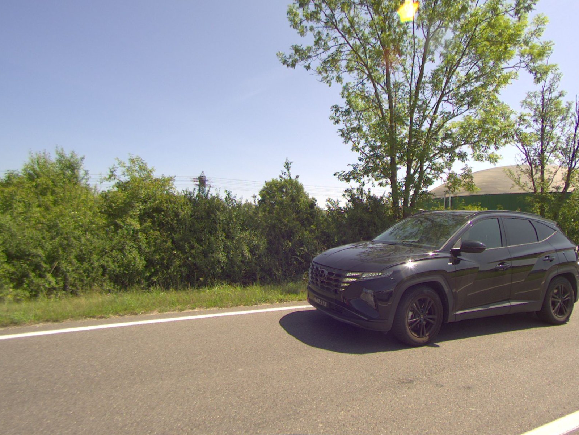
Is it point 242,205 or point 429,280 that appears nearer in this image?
point 429,280

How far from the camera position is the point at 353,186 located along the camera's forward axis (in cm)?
1035

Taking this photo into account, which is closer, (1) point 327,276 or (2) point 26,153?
(1) point 327,276

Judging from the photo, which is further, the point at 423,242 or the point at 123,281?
the point at 123,281

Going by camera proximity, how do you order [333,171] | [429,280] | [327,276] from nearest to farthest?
[429,280] → [327,276] → [333,171]

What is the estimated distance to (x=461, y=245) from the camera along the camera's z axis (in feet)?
14.5

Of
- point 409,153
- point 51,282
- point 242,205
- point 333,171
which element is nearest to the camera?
point 51,282

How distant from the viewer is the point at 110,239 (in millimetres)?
7456

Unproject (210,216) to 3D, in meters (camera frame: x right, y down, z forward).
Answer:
(-1.87, -0.01, 8.53)

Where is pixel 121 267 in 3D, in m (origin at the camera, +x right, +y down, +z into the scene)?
(-3.37, 0.96, 7.24)

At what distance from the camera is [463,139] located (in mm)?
10563

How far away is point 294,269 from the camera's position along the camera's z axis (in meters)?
8.82

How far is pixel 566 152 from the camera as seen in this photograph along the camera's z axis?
13.2 metres

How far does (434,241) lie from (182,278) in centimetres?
512

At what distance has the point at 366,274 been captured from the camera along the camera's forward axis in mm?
4138

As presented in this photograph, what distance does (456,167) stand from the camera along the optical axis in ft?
38.0

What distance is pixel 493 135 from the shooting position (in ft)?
35.3

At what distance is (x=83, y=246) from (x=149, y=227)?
5.01 feet

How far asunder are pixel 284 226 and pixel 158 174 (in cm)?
356

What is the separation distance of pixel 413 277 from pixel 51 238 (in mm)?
6649

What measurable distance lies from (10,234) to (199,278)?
356 centimetres

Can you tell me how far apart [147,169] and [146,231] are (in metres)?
1.82

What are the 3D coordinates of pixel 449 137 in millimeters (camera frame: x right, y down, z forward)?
(4892, -2332, 10789)
